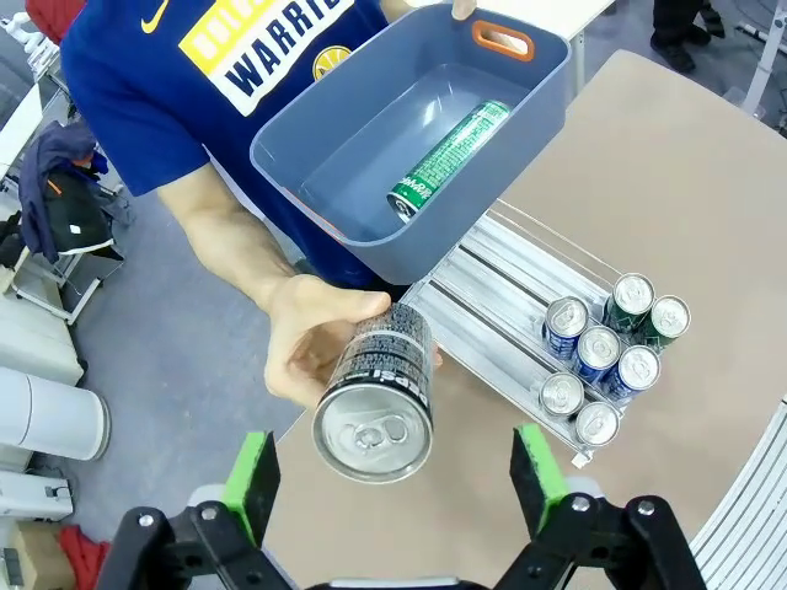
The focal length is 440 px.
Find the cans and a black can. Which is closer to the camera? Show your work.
Cans: pixel (597, 349), depth ≈ 46.9 cm
Black can: pixel (375, 392), depth ≈ 18.2 cm
Depths: 18.2 < 46.9
Answer: black can
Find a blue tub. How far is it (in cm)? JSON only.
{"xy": [406, 240], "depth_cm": 32.7}
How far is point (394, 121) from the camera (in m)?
0.476
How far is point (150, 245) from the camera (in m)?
2.302
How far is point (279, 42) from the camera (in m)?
0.442
